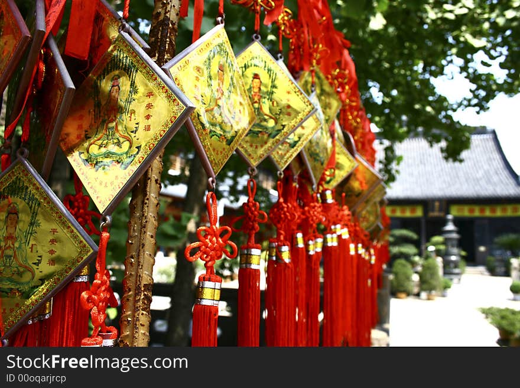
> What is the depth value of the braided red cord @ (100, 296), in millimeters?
792
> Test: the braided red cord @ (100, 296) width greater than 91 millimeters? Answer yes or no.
no
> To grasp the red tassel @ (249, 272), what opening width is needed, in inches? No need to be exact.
1
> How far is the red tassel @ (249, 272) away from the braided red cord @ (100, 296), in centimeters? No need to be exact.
25
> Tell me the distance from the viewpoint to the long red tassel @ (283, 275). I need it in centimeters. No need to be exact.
104
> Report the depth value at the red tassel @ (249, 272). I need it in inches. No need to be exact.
38
